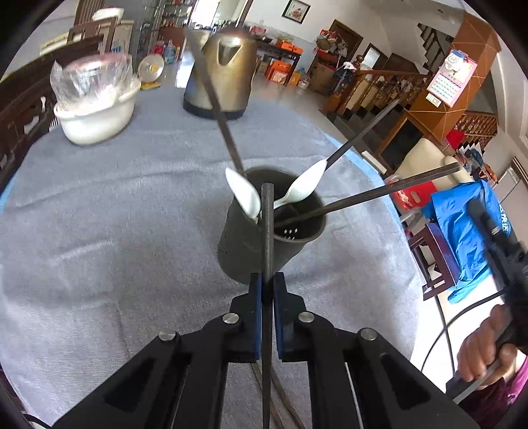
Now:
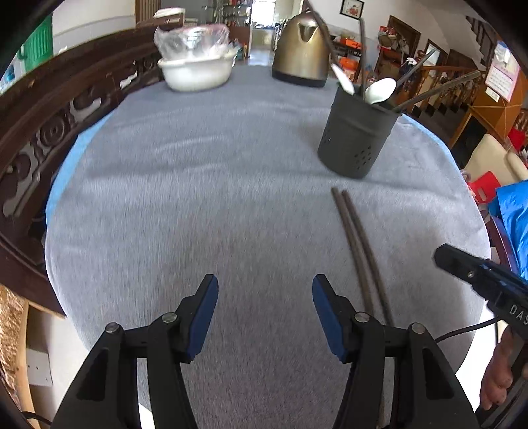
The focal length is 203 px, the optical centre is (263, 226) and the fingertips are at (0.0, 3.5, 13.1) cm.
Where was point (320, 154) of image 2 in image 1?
[220, 260]
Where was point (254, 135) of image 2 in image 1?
[146, 233]
